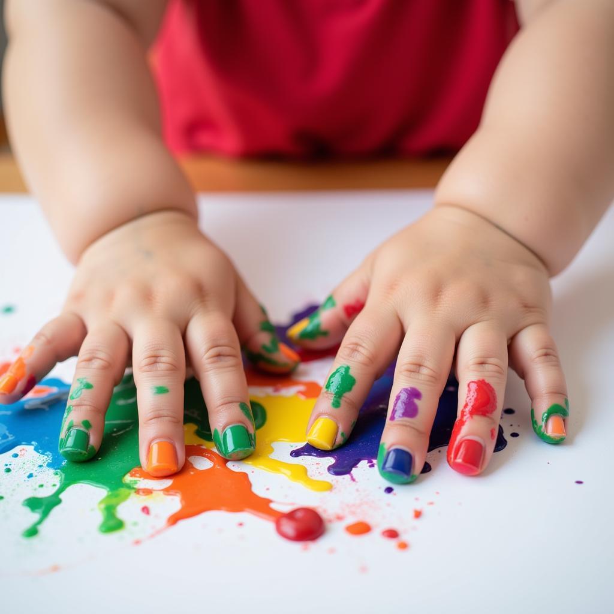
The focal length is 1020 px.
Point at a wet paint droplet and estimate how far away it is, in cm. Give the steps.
Location: (300, 525)
Opposite edges: (275, 526), (324, 523)
Size in pixels = sqrt((324 - 275)^2 + (526 - 523)^2) = 49 px
Actual size: about 1.1 cm
Distance from the camera = focal length * actual size / size in pixels = 1020 * 1.1 / 49 = 22.9 cm
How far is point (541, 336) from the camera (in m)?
0.28
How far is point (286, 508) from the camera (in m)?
0.25
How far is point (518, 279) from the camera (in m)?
0.29
